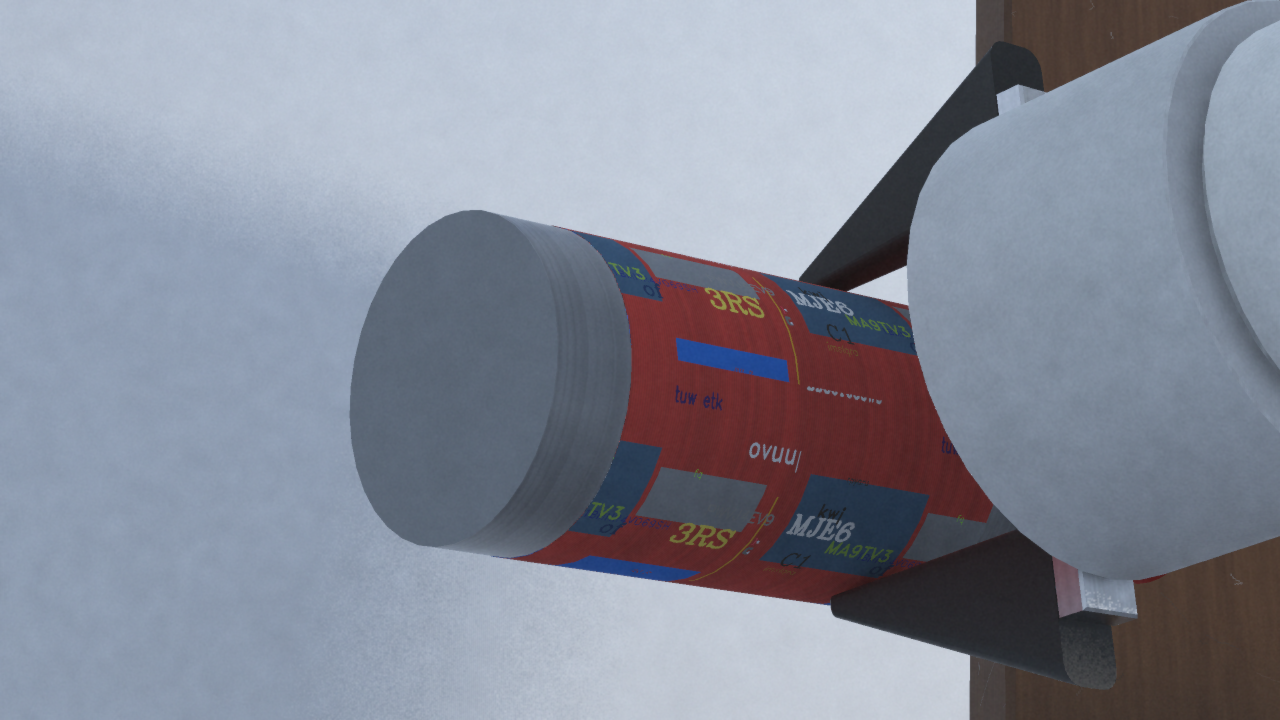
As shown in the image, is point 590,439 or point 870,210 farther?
point 870,210

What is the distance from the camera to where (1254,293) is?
1.639 ft

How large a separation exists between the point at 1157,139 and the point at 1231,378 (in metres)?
0.04

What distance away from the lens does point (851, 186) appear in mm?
2126

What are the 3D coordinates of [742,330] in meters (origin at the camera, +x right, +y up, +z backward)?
(0.017, 0.005, -0.565)

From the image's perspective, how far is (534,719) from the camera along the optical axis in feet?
5.64

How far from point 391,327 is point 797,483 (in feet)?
0.23

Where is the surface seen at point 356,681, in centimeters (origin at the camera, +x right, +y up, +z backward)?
(-13.9, -15.7, -170.0)

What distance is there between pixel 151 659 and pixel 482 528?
115.1 cm

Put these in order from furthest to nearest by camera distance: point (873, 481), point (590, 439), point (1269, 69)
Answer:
point (873, 481) → point (590, 439) → point (1269, 69)

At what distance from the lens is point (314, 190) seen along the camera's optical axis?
1965 mm

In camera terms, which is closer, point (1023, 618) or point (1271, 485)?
point (1271, 485)

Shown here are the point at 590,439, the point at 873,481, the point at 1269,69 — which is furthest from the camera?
the point at 873,481

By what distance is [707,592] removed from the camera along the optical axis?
71.78 inches

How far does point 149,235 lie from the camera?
74.55 inches

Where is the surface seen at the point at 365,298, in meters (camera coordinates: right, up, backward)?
(-0.151, 0.034, -1.911)

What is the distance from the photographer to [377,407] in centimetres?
57.0

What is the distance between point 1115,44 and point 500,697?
0.69 meters

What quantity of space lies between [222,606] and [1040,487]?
1.21 meters

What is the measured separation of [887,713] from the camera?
179.8cm

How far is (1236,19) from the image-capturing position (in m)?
0.53

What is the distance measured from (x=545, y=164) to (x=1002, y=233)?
1527 millimetres

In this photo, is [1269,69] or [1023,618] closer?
[1269,69]
